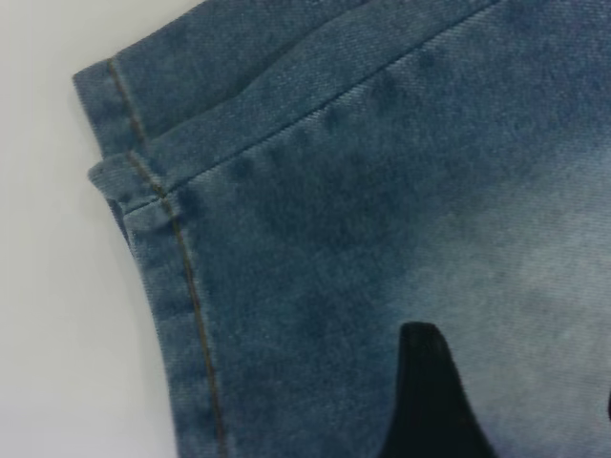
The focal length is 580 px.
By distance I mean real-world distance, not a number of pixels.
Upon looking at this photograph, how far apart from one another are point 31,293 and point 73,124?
65 mm

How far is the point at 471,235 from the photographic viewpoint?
0.190 m

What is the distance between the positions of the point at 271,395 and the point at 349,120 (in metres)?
0.097

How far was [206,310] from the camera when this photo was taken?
20.4 centimetres

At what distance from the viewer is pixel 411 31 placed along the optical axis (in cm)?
19.0

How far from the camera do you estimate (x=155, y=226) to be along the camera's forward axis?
0.672 feet

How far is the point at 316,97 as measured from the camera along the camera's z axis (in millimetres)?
195

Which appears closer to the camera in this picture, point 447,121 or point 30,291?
point 447,121

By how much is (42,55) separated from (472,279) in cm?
17.5

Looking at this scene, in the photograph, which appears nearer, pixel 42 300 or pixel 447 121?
pixel 447 121

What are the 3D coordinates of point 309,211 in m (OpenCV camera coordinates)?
(-0.001, -0.008, 0.196)

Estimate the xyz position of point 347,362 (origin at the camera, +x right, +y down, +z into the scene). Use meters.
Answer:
(0.012, 0.043, 0.197)

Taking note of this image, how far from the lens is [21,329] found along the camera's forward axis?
0.726ft

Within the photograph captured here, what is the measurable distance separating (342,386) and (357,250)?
0.046 m

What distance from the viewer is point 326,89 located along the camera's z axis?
0.195 m

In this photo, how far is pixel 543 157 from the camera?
18.7cm

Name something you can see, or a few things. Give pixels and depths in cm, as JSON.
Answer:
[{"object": "hem", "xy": [158, 204], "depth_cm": 20.3}]
